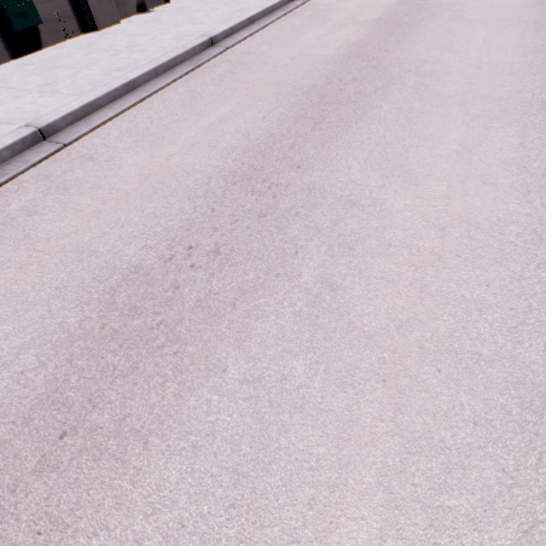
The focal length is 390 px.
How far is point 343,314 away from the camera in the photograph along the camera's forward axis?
3206 mm

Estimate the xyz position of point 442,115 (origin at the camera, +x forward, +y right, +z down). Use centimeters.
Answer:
(558, 257, -238)

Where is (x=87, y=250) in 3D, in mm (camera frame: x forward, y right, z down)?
(4235, -1942, -246)

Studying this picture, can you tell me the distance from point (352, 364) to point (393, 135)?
12.3 feet

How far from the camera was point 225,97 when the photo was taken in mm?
6992

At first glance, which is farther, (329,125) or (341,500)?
(329,125)

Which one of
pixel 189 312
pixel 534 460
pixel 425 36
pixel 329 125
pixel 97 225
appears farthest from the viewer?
pixel 425 36

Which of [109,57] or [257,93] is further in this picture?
[109,57]

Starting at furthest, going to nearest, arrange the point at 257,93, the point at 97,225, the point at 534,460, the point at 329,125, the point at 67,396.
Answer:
the point at 257,93 → the point at 329,125 → the point at 97,225 → the point at 67,396 → the point at 534,460

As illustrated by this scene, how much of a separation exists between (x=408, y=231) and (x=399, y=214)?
292 millimetres

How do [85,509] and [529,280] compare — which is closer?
[85,509]

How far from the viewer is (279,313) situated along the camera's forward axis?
10.8 feet

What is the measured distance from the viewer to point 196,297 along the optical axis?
11.7 feet

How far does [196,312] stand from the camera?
3434mm

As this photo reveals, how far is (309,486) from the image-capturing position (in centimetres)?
235

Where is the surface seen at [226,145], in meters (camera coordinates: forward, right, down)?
(5.62, -0.66, -1.86)

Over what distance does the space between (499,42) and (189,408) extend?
9272 mm

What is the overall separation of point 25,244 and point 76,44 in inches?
313

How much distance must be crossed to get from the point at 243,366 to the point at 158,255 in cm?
167

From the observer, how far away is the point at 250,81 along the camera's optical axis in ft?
24.5

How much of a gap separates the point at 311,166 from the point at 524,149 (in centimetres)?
274

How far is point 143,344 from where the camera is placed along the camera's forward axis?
3.26 metres

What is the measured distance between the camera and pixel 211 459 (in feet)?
8.33
